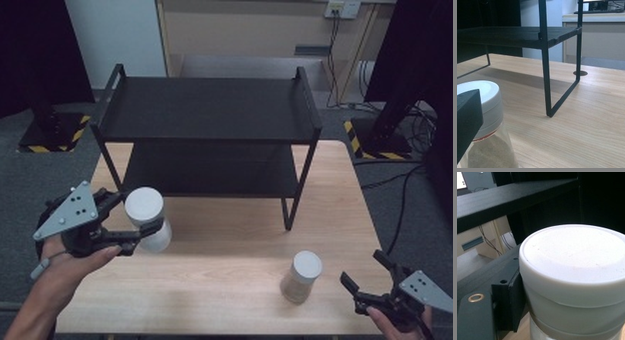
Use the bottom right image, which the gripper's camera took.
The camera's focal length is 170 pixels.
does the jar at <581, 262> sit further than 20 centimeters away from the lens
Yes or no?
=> no
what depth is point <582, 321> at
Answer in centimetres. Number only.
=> 6.2
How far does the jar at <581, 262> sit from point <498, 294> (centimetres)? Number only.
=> 3.7
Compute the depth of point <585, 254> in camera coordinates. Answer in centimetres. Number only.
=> 7.0
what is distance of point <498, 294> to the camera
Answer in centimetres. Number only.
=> 7.2
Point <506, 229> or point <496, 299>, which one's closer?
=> point <496, 299>
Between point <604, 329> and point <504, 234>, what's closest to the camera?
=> point <604, 329>
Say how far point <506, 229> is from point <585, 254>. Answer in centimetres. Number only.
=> 183.6
